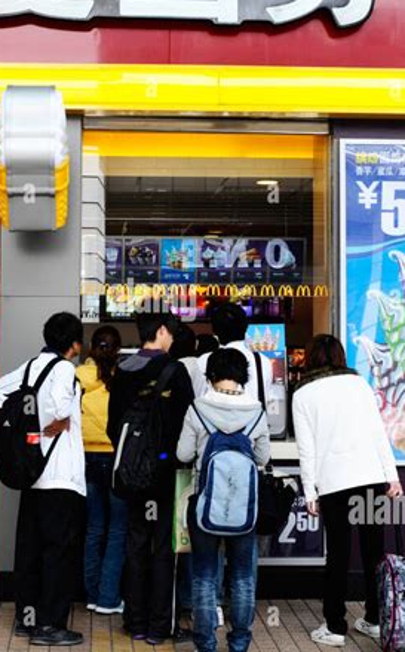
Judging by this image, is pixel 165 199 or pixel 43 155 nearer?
pixel 43 155

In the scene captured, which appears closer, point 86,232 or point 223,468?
point 223,468

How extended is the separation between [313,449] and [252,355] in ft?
2.29

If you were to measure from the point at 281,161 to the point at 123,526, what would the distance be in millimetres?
2835

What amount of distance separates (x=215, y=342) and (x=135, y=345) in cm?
76

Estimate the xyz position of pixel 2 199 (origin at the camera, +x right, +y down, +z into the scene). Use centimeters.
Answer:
(-124, -78, 734)

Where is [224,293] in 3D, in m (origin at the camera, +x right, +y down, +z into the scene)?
(0.16, -0.23, 8.38)

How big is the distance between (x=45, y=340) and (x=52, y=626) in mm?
1705

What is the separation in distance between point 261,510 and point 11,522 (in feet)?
7.01

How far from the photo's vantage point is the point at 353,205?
8.03 m

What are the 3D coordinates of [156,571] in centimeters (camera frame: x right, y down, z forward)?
(-26, 137, 664)

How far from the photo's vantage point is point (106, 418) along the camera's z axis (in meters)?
7.37

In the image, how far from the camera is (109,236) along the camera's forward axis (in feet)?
26.8

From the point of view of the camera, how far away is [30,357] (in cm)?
776

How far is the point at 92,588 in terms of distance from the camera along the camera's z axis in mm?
7450

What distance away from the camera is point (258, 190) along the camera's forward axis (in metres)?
8.43

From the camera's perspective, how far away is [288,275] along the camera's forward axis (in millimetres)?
8325

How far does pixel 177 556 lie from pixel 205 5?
3609 mm

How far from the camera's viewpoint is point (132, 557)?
6.66 metres

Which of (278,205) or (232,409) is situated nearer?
(232,409)

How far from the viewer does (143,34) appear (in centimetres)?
795
